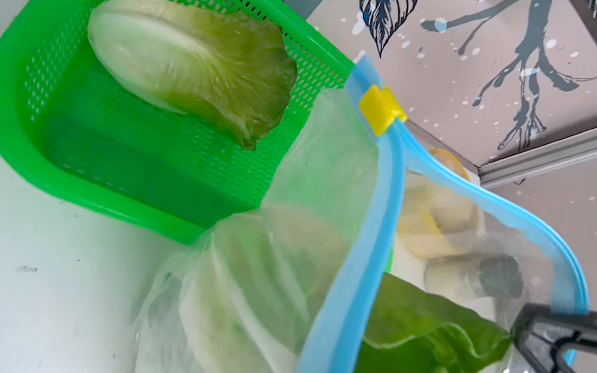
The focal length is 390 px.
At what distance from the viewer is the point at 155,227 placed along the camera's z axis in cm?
28.0

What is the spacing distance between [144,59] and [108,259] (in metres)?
0.164

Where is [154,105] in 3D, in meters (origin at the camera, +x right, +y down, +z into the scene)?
(-0.143, -0.077, 0.398)

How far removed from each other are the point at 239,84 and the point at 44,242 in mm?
200

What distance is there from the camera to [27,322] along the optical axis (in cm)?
30.1

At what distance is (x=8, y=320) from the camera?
295mm

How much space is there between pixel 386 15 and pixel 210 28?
315 millimetres

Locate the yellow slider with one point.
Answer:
[381,110]

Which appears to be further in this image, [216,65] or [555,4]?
[555,4]

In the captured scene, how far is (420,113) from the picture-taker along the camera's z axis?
753 millimetres

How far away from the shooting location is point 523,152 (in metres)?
0.860

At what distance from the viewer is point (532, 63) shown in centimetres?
63.1

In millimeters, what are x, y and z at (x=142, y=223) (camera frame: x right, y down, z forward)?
(-106, 23, 275)

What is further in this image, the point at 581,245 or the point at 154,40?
the point at 581,245

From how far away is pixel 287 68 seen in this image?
38.2cm

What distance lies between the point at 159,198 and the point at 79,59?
0.135 metres

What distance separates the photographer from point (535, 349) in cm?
13.6

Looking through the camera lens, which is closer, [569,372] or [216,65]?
[569,372]
